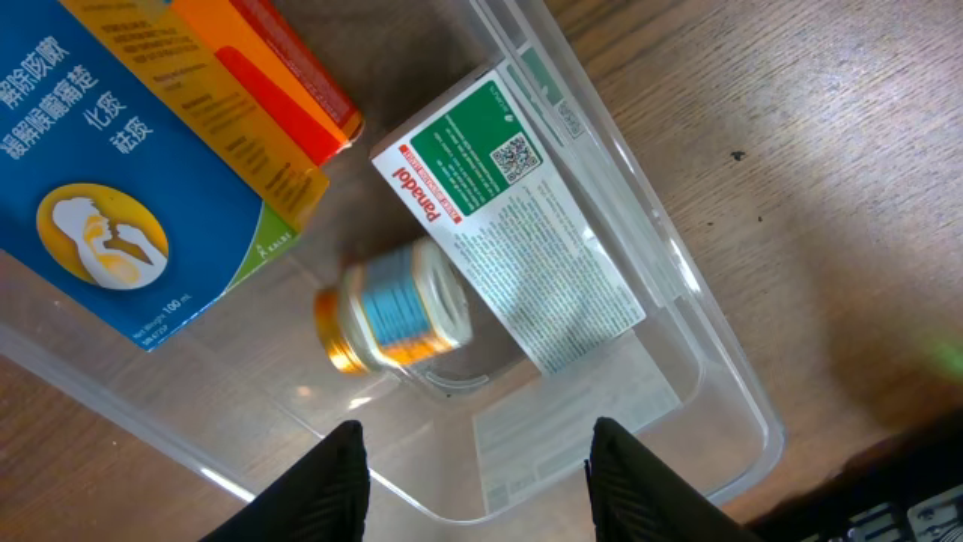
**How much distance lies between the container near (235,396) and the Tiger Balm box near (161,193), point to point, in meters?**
0.164 meters

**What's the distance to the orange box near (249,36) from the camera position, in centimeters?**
13.6 centimeters

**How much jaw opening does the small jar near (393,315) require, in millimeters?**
60 millimeters

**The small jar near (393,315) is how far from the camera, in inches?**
7.4 inches

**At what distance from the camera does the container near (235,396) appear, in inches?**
9.5 inches

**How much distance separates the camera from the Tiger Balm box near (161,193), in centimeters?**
10.7 centimeters

